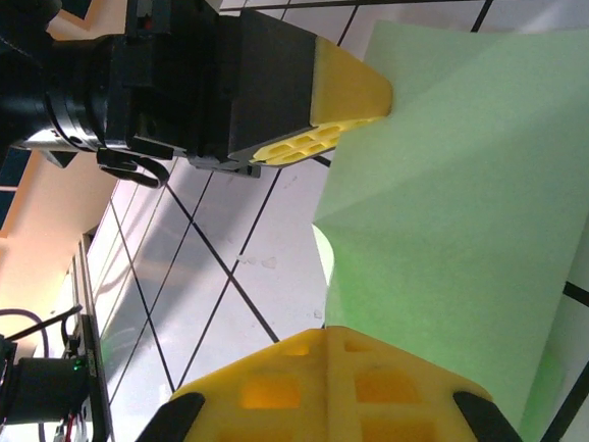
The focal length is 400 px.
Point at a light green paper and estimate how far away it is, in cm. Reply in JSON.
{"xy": [456, 202], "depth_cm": 14.8}
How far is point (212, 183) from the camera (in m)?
0.347
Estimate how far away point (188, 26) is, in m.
0.154
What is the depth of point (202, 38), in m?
0.163
